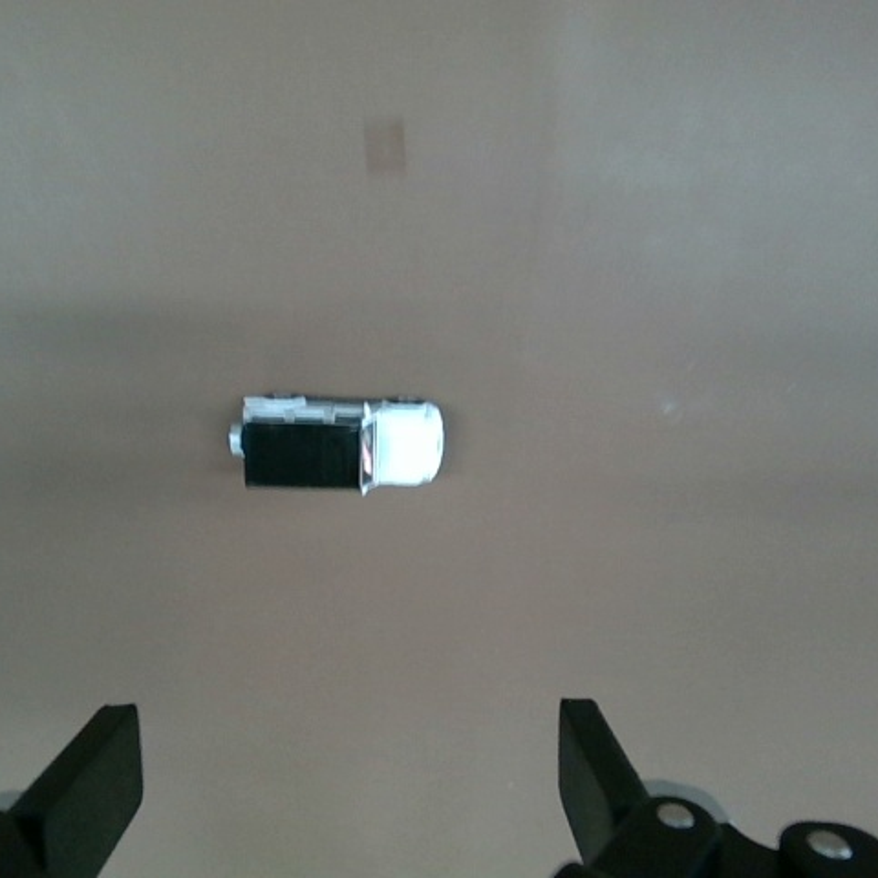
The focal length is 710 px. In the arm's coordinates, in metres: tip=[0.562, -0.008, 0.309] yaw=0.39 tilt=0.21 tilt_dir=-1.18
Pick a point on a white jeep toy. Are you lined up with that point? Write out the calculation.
White jeep toy: at (341, 447)
Where the gripper would land: (380, 409)
Offset right in the picture ≈ -0.025 m
Offset up in the picture ≈ -0.018 m
Picture right, in the arm's axes = (cos(yaw), sin(yaw)) = (cos(0.39), sin(0.39)) = (0.925, 0.380)
Picture up, in the arm's axes = (-sin(yaw), cos(yaw)) = (-0.380, 0.925)
Move = offset right × picture right + offset up × picture up = -0.025 × (0.925, 0.380) + (-0.018) × (-0.380, 0.925) = (-0.016, -0.026) m
New position = tip + move = (0.562, -0.008) + (-0.016, -0.026) = (0.546, -0.034) m
Distance to move = √((-0.016)² + (-0.026)²) = 0.031 m
Lined up (within 0.02 m)? 0.031 ≥ 0.02, so no
